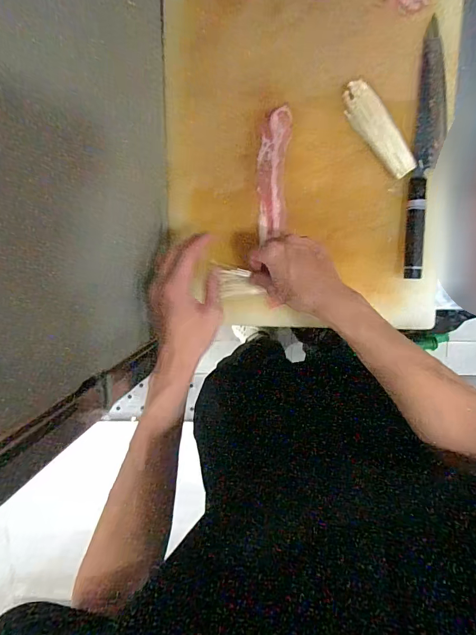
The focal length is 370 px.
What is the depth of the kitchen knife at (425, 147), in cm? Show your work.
Edge pixels: (435, 16), (407, 278)
Real span across the view ~ 36.1 cm
Span in the image = sqrt((435 - 407)**2 + (278 - 16)**2) = 263 px
Depth = focal length * real span / span in the image = 370 * 36.1 / 263 = 50.8 cm
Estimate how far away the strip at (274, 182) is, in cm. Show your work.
Edge pixels: (277, 108), (267, 240)
Real span across the view ~ 18.8 cm
Span in the image = sqrt((277 - 267)**2 + (240 - 108)**2) = 132 px
Depth = focal length * real span / span in the image = 370 * 18.8 / 132 = 52.7 cm
